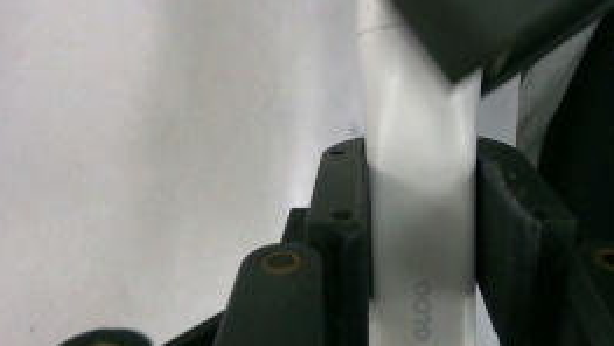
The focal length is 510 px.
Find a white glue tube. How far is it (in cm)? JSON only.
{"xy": [419, 106], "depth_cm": 7.9}
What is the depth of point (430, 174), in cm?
7.9
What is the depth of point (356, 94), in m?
0.167
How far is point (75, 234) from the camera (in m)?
0.144
